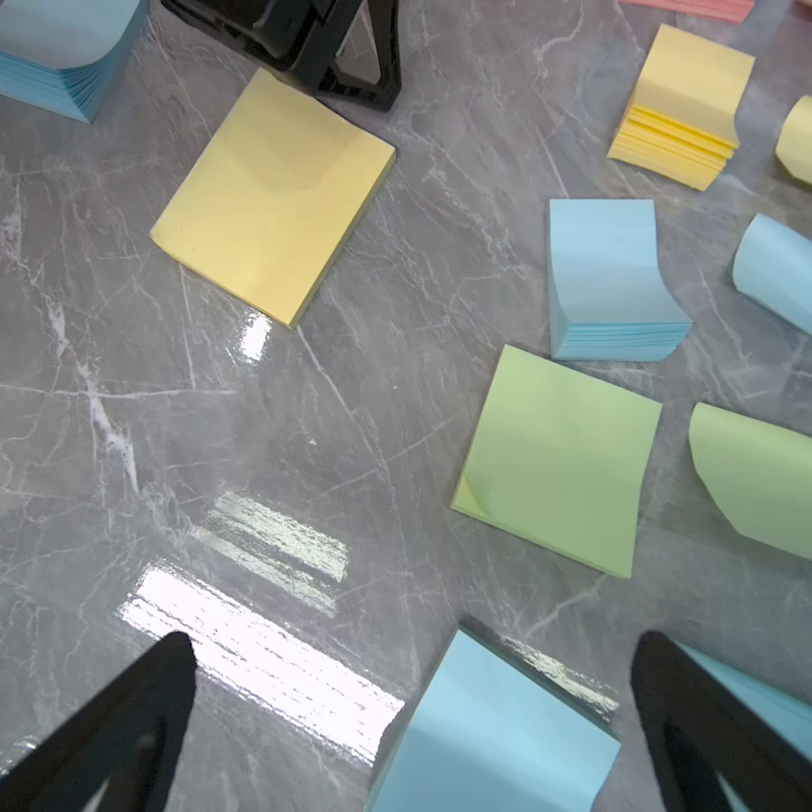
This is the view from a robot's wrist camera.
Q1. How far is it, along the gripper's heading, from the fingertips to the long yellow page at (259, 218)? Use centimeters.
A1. 17.9 centimeters

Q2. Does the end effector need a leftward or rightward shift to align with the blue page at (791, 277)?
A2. Right

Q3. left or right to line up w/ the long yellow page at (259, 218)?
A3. Left

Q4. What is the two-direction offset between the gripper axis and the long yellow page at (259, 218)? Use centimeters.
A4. Left by 8.0 centimeters, up by 6.0 centimeters

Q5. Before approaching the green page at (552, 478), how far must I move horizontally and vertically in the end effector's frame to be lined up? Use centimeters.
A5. Right by 5.9 centimeters, down by 3.2 centimeters

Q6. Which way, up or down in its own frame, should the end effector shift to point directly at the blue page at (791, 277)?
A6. Up

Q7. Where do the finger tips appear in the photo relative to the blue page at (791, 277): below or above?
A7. Below

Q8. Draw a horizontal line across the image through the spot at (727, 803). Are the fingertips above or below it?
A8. Above

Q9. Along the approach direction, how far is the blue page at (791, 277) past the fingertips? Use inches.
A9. 6.4 inches

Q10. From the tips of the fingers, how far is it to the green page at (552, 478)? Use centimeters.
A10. 12.3 centimeters

